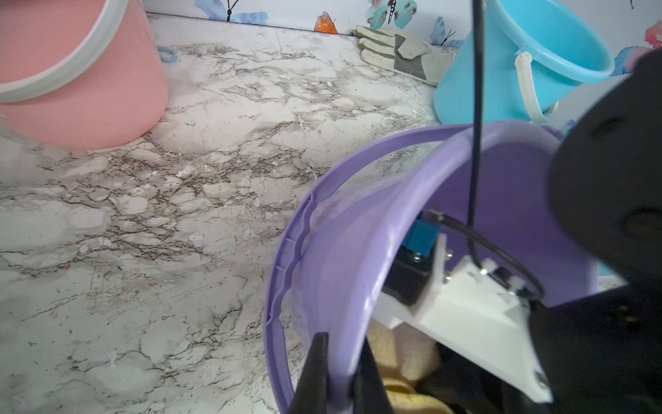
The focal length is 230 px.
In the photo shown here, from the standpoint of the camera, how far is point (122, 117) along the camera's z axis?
0.844 feet

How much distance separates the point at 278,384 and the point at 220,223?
0.638ft

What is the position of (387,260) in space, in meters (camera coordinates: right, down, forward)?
(0.017, 0.015, 0.075)

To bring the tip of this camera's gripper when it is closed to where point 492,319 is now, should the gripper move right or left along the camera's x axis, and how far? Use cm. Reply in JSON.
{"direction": "right", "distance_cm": 7.7}

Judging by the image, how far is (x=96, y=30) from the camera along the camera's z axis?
171 millimetres

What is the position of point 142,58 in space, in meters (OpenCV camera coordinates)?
(-0.199, -0.148, 0.240)

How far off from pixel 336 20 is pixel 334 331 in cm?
60.3

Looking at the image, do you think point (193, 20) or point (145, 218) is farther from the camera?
point (193, 20)

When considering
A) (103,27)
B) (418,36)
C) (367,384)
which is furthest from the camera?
(418,36)

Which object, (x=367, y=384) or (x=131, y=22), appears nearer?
(x=367, y=384)

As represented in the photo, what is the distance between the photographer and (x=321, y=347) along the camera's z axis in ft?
0.272

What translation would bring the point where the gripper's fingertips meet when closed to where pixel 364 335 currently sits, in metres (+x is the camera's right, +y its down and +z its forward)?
(0.009, -0.013, -0.021)

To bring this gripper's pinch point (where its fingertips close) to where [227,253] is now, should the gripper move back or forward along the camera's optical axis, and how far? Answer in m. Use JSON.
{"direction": "forward", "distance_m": 0.177}

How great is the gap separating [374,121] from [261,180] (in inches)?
9.18

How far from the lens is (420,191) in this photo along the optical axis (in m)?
0.082

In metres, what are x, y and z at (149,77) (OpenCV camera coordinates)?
(-0.208, -0.141, 0.261)

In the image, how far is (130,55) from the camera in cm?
22.4

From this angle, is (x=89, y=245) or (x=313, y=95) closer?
(x=89, y=245)

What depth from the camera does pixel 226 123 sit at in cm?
34.2

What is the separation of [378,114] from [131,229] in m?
0.404

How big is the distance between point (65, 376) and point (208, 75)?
0.378 m

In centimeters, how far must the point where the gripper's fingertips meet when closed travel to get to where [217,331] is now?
20.0

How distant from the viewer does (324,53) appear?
0.466 m

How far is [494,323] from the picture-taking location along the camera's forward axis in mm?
111

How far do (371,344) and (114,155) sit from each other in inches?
13.93

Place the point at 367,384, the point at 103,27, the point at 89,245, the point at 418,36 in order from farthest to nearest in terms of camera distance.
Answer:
the point at 418,36
the point at 89,245
the point at 103,27
the point at 367,384

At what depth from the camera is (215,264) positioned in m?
0.264
